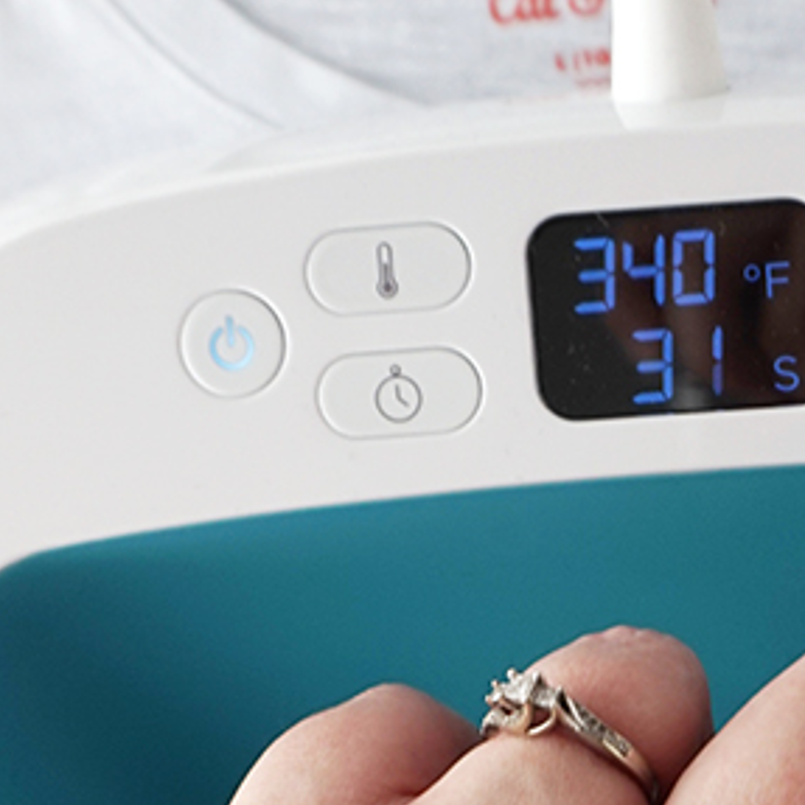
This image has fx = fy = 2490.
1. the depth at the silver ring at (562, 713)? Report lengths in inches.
11 inches
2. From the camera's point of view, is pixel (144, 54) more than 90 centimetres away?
no
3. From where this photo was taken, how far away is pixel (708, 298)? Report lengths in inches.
12 inches
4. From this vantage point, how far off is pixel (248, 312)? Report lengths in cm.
30 centimetres
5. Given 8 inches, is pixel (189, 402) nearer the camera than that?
no
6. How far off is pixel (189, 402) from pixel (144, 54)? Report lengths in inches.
4 inches
